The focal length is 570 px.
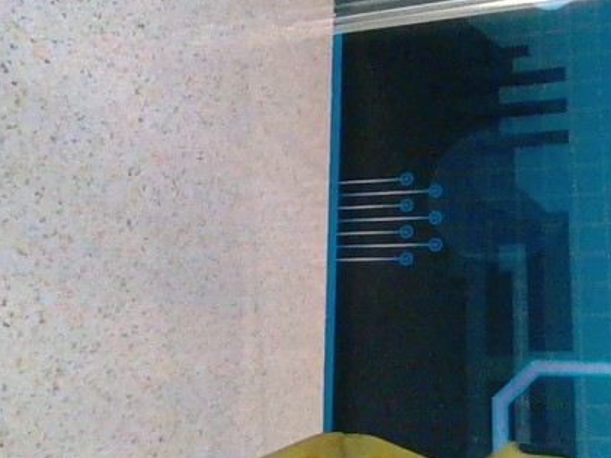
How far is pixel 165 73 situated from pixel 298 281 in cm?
29.5

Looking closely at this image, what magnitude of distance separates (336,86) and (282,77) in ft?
0.744

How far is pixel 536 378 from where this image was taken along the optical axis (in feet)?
2.184

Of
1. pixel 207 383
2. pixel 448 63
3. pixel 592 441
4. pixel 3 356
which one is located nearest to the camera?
pixel 3 356

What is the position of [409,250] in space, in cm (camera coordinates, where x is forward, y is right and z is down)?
(75.5, 14.0, 3.0)

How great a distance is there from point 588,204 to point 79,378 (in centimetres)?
61.9

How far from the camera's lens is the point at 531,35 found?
2.491 ft

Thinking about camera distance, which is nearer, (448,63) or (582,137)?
(582,137)

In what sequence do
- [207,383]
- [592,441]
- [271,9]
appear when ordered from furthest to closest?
1. [592,441]
2. [271,9]
3. [207,383]

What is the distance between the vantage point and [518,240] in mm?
708

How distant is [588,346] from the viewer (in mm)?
653

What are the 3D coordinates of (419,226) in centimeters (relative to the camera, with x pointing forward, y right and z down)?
(75.8, 15.4, -0.4)

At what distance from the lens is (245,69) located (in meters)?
0.518

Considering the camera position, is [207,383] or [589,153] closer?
[207,383]

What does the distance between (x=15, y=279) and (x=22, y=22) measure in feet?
0.411

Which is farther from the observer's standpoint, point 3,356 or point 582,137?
point 582,137

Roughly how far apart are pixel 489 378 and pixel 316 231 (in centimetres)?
28.2

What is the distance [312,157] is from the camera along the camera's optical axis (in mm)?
680

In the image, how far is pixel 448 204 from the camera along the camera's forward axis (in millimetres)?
750

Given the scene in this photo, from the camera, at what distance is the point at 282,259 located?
58.4 cm

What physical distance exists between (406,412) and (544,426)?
168mm

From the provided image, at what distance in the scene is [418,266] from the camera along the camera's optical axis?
2.449 feet

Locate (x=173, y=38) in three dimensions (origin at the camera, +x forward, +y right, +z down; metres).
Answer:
(0.413, -0.093, -0.135)
